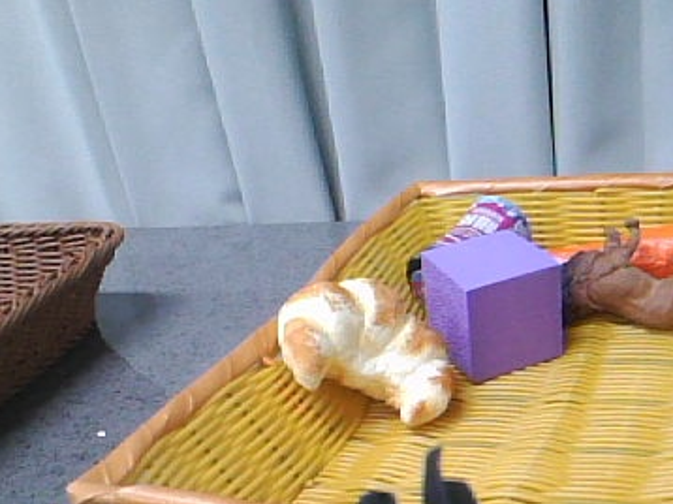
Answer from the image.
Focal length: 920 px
Q: From the small can near [491, 215], in which camera directions and by how much does the croissant near [350, 331] lie? Left/right, up/down, forward/back please. A rough figure will do.
A: 8 centimetres to the left, 7 centimetres down, 12 centimetres back
Q: Someone wants to drag the purple block near [491, 284] to the croissant near [350, 331]. Do they drag it right or left in the picture?
A: Left
Q: Does the croissant near [350, 331] have a width smaller than 11 centimetres? Write 1 for yes and 0 for no.
A: 1
